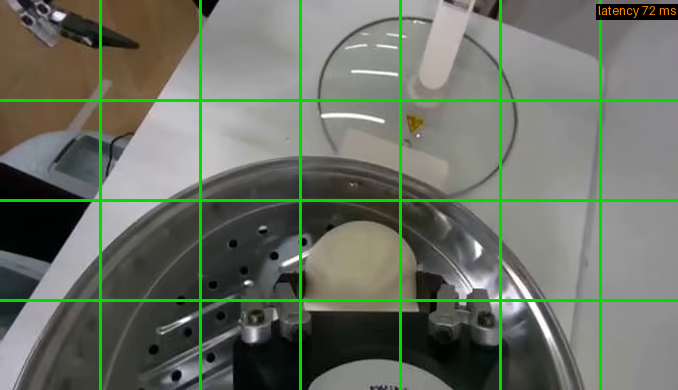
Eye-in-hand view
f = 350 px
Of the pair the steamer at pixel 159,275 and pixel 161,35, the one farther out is pixel 161,35.
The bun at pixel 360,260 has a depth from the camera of 0.217 meters.
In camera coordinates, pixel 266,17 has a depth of 0.515 meters.
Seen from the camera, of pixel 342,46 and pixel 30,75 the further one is pixel 30,75.
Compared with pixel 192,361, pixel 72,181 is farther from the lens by 0.670 meters.
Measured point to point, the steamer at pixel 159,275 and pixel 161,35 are 1.427 meters apart.
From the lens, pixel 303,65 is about 0.494 meters away.
